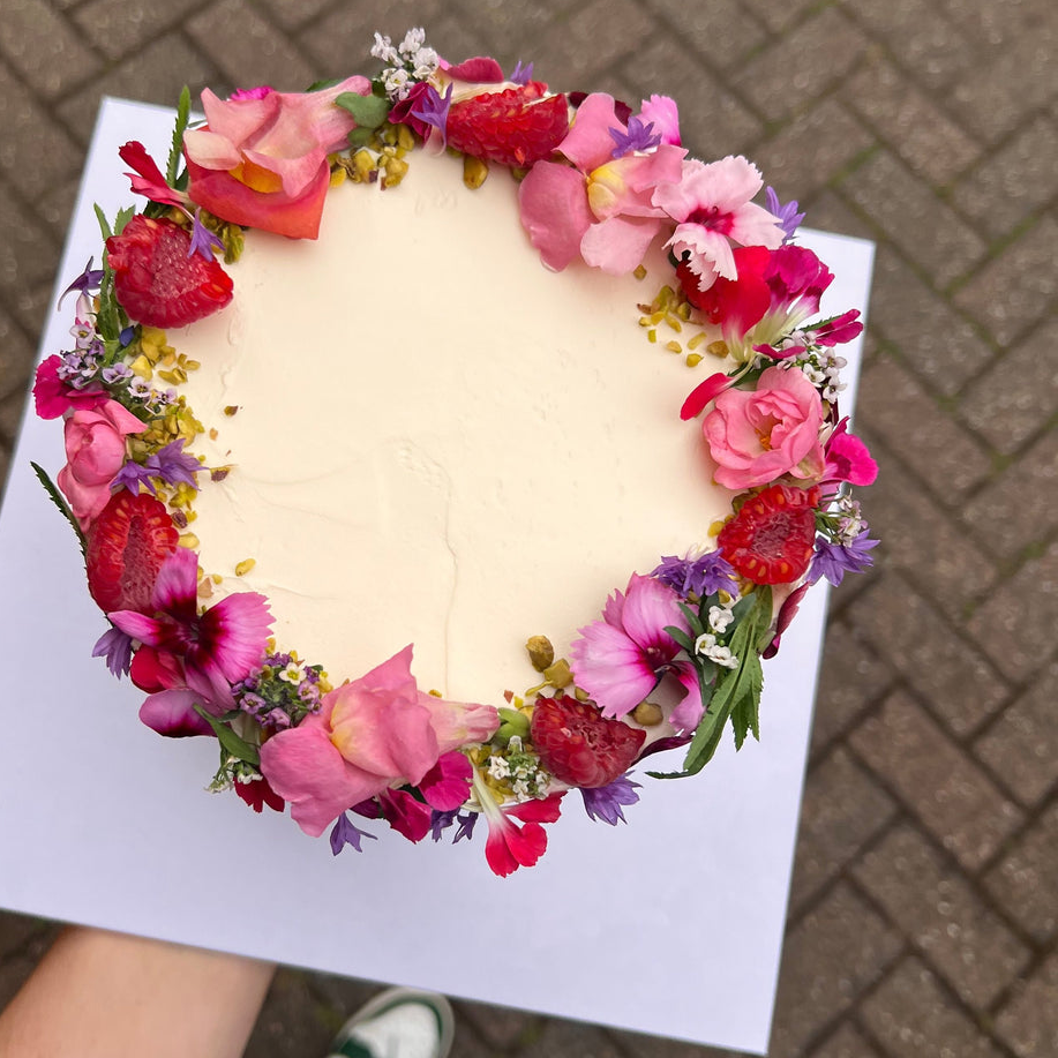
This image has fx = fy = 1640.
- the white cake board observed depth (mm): 467
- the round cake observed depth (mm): 406
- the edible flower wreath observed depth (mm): 379
